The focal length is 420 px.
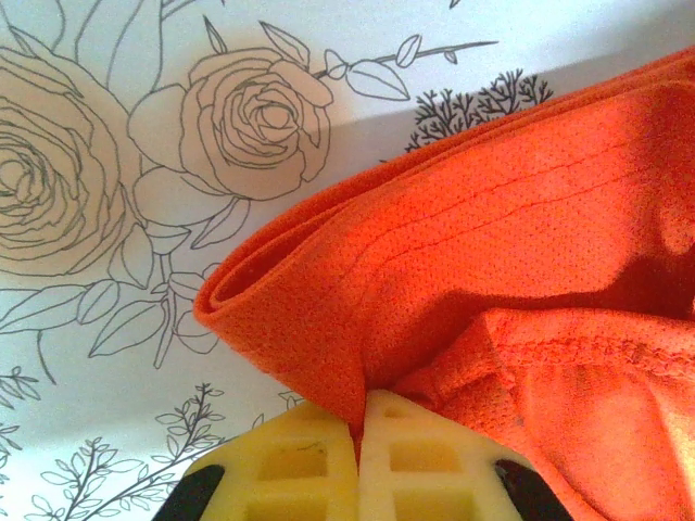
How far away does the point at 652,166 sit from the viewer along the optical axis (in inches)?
3.24

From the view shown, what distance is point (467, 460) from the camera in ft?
0.216

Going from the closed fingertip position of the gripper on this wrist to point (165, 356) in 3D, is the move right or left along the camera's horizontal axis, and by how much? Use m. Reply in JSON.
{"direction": "left", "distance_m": 0.039}

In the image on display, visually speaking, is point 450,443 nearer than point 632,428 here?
Yes

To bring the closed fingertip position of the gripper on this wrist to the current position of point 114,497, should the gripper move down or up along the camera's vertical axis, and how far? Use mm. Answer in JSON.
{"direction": "down", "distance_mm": 19}

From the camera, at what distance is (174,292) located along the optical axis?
0.082 metres

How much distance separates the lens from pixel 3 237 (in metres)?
0.074

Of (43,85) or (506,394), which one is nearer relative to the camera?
(43,85)

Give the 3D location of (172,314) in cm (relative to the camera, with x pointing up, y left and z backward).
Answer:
(-1.0, 3.5, -8.3)

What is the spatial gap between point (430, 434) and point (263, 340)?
0.107ft

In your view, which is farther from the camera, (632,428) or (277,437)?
(632,428)

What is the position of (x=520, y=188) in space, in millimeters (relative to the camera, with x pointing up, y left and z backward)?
(14, -33, -81)

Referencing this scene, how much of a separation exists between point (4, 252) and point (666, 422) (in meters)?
0.141

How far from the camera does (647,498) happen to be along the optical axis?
0.104m

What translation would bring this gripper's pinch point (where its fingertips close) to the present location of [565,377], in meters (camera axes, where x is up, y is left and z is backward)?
(0.008, -0.046, -0.001)

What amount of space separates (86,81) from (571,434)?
0.399 ft

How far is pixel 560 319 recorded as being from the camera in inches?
3.55

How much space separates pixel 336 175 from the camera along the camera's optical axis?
7.9cm

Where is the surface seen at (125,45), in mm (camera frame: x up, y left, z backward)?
(35, 36, -67)

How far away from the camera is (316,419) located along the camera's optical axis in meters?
0.078

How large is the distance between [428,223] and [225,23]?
4.9 centimetres

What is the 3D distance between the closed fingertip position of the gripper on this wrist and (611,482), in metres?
0.066

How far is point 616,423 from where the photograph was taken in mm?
97

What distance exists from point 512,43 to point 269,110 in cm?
4.6
